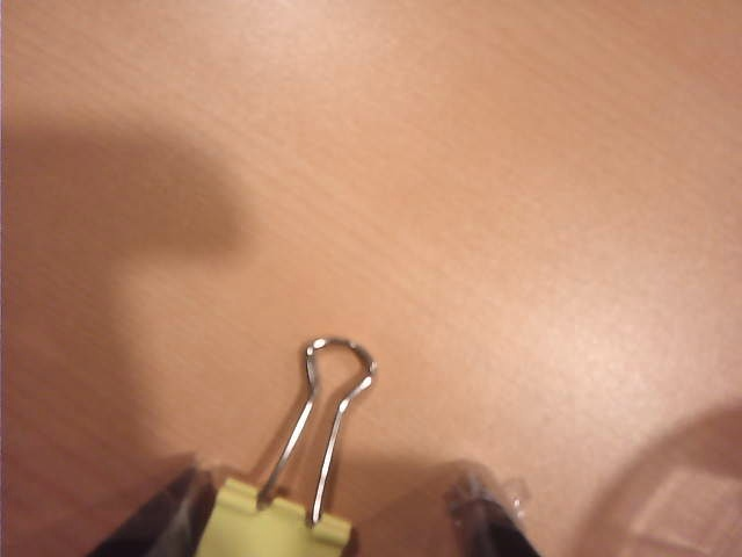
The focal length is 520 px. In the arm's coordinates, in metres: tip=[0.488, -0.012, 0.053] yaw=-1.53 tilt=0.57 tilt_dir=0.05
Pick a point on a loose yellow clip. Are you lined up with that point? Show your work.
Loose yellow clip: pixel (284, 528)
Going straight down, the gripper lands at: (330, 486)
Gap right in the picture ≈ -0.008 m
Gap up in the picture ≈ -0.007 m
Picture right, in the arm's axes = (cos(yaw), sin(yaw)) = (cos(-1.53), sin(-1.53)) = (0.041, -0.999)
Picture up, in the arm's axes = (-sin(yaw), cos(yaw)) = (0.999, 0.041)
Move = gap right · picture right + gap up · picture up = -0.008 · (0.041, -0.999) + (-0.007) · (0.999, 0.041) = (-0.007, 0.008) m
Target = tip + move = (0.488, -0.012) + (-0.007, 0.008) = (0.481, -0.004) m
Distance to move = √((-0.007)² + 0.008²) = 0.011 m
Lined up (within 0.02 m)? 0.011 < 0.02, so yes
